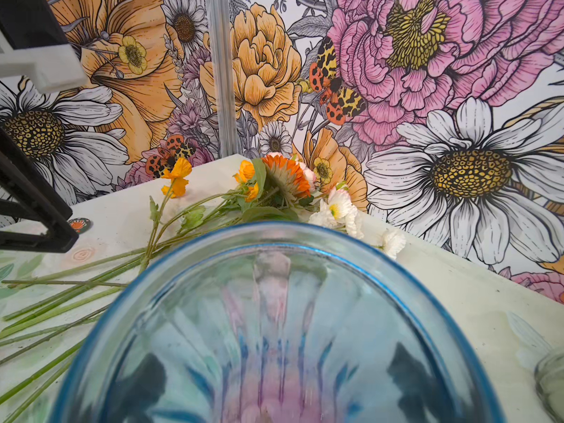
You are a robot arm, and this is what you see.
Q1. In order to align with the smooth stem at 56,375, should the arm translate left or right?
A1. left

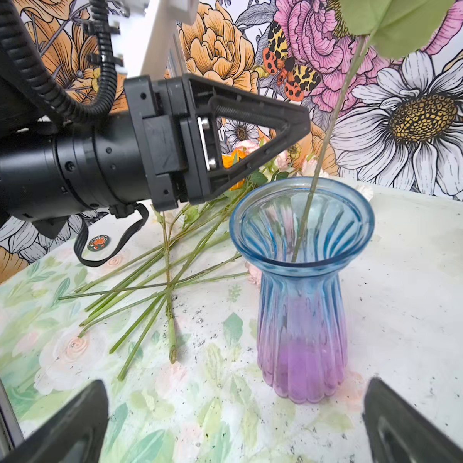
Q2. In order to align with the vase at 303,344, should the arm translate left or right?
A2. right

